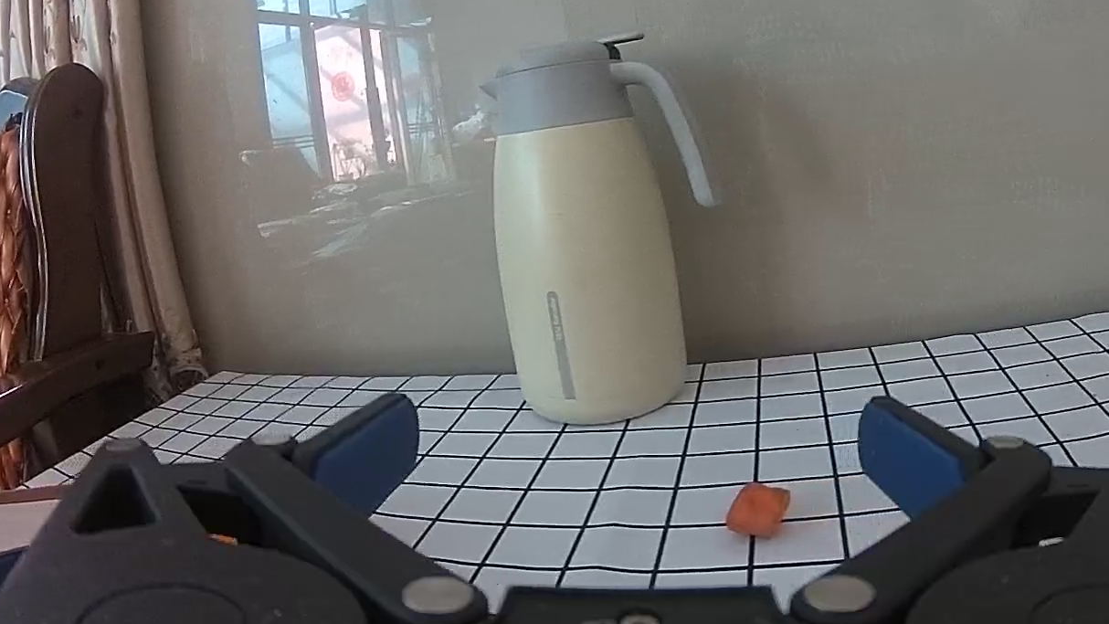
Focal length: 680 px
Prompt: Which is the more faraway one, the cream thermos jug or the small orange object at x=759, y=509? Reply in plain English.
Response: In terms of distance to the camera, between the cream thermos jug and the small orange object at x=759, y=509 the larger belongs to the cream thermos jug.

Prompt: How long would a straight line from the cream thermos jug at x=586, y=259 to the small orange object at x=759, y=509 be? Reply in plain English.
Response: Measured point to point, the cream thermos jug at x=586, y=259 and the small orange object at x=759, y=509 are 21 cm apart.

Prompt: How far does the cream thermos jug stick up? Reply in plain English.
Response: As it sits, the cream thermos jug is 25 cm tall.

